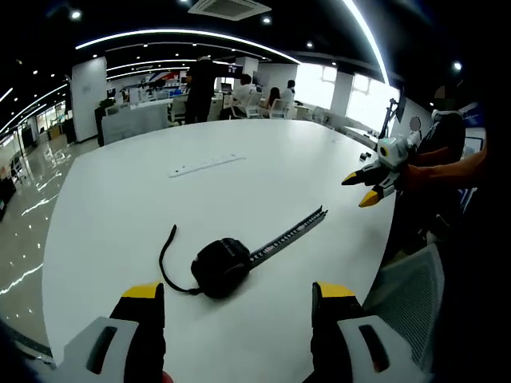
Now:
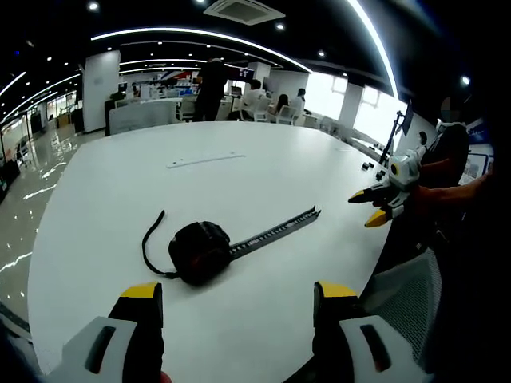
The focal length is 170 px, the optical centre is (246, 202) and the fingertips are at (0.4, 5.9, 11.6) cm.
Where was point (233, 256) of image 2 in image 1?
[251, 265]
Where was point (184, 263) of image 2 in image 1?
[206, 279]
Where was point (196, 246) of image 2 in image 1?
[217, 263]
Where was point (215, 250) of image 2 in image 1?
[237, 266]
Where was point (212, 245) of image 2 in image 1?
[234, 262]
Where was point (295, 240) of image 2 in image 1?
[306, 243]
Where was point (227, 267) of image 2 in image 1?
[246, 277]
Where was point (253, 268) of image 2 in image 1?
[271, 275]
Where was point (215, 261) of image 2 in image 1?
[235, 273]
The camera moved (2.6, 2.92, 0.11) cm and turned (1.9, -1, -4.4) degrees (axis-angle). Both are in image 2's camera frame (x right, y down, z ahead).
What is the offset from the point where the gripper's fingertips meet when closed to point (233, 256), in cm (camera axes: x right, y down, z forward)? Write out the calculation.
In image 1: (251, 265)
Lens distortion: small
Corrected for the turn = (251, 265) rotated by (-1.9, 1, 4.4) degrees = (249, 272)
Parallax in x = 249 - 233 = 16 px
Pixels from centre = 249 - 246 = 3 px
Depth = (focal length × move right - pixels from centre × move ahead) / parallax = (170 × 2.6 - 3 × 0.11) / 16 = (442 - 0.33) / 16 = 441.67 / 16 = 27.6 cm
Right of the camera ≈ -2.2 cm
Down from the camera ≈ 9.0 cm
From the fingertips = (right, down, depth) - fingertips = (-2.2, 9.0, 27.6) - (0.4, 5.9, 11.6) = (-2.6, 3.1, 16.0) cm
Would closing now pinch that exact spot? no
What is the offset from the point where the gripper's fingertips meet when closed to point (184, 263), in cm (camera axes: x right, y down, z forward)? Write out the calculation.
In image 1: (206, 279)
Lens distortion: too large to triangulate
Depth by eye ≈ 19.4 cm
Right of the camera ≈ -7.7 cm
Down from the camera ≈ 7.6 cm
From the fingertips = (right, down, depth) - fingertips = (-7.7, 7.6, 19.4) - (0.4, 5.9, 11.6) = (-8.1, 1.7, 7.8) cm
Would closing now pinch that exact spot? no
